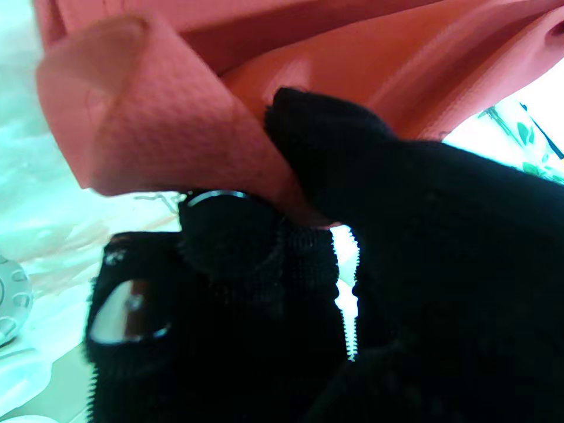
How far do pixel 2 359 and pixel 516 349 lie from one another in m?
0.206

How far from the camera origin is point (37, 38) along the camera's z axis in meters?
0.105

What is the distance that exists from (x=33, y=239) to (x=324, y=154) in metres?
0.210

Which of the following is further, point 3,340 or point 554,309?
point 3,340

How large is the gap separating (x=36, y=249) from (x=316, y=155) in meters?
0.224

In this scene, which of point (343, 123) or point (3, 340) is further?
point (3, 340)

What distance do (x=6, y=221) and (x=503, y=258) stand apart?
22.2 centimetres

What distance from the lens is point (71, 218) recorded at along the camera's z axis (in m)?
0.212

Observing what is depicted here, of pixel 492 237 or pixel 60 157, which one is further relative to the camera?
pixel 60 157

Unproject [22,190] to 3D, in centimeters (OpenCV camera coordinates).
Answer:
(-12.9, -1.1, 16.2)

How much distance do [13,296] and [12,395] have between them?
0.053m

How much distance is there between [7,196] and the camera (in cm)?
16.0

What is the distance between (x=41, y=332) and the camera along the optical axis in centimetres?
35.3

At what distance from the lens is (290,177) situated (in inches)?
3.57

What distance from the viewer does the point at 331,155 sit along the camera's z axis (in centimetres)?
7.9

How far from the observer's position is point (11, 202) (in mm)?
165

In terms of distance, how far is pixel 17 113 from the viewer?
124 millimetres

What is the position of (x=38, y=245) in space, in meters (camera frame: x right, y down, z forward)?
(-0.161, 0.022, 0.215)

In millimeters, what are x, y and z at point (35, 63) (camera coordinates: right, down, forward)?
(-85, -51, 112)

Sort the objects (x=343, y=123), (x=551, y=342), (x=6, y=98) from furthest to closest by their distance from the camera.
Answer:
(x=6, y=98), (x=343, y=123), (x=551, y=342)

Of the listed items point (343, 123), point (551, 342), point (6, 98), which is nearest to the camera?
point (551, 342)

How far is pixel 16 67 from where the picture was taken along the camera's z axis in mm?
109

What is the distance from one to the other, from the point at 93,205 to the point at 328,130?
0.191 meters
